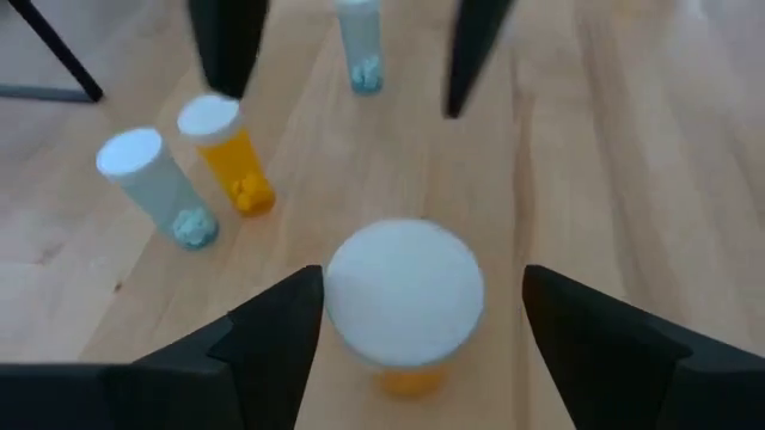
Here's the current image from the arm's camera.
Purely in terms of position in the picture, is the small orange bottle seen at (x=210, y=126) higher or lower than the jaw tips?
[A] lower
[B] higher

B

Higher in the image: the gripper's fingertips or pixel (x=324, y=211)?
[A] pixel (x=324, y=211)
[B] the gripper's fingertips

A

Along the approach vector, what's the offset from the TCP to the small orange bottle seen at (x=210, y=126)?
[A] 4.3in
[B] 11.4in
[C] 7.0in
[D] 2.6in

D

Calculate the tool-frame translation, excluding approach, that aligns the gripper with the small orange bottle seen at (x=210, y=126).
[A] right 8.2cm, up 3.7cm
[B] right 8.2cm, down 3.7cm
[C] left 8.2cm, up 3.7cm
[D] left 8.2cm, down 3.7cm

C

